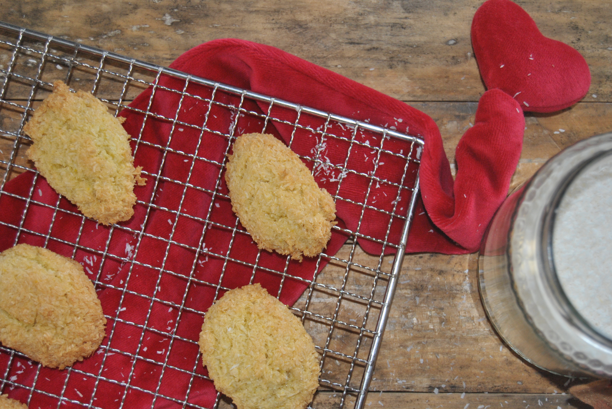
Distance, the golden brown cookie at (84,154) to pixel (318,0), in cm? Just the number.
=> 15
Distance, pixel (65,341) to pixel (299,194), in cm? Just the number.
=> 13
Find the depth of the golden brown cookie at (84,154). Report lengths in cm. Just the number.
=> 29
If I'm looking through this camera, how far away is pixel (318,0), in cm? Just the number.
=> 33
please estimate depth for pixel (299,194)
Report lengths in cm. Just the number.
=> 30
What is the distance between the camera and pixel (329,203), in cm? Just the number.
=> 30
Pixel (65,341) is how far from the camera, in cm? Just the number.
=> 29
